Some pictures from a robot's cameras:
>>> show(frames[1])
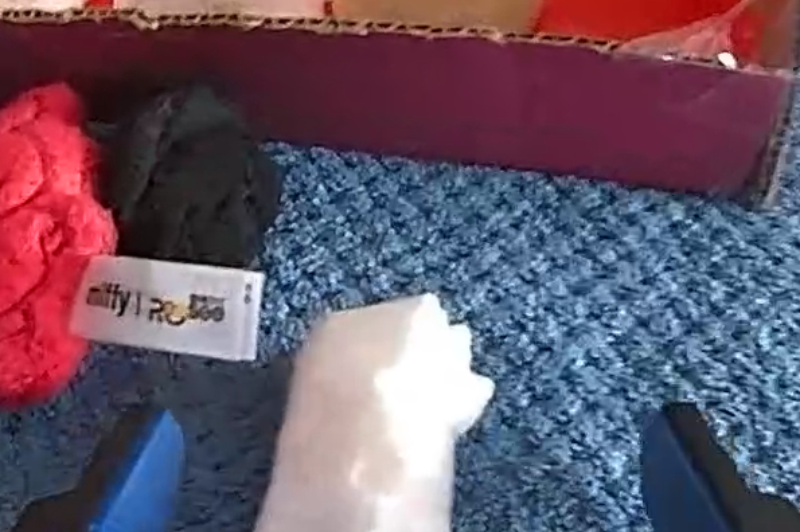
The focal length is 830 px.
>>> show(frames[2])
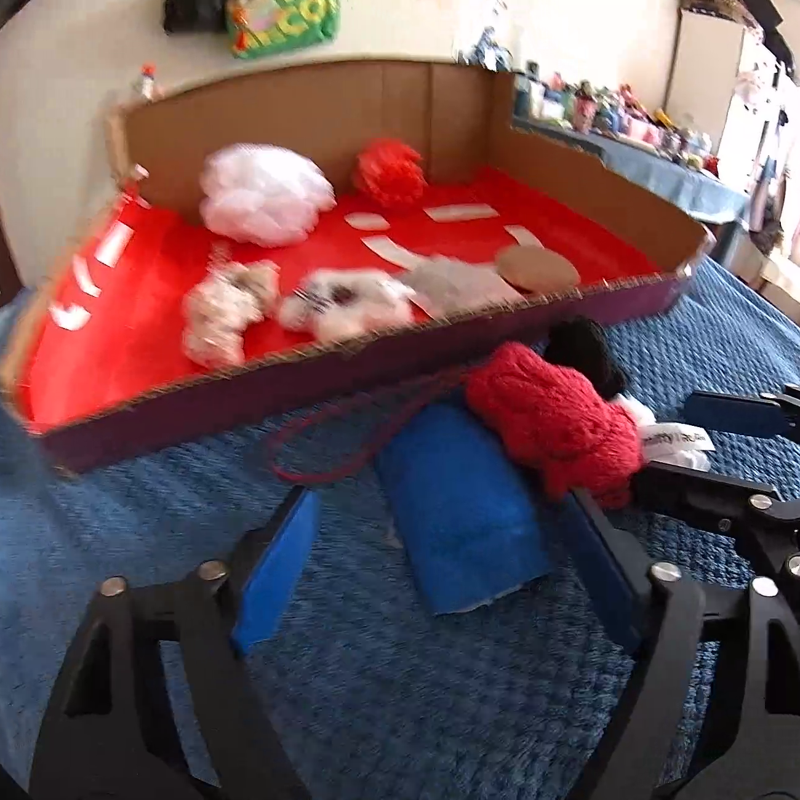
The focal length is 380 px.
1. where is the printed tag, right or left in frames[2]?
right
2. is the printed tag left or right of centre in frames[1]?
left
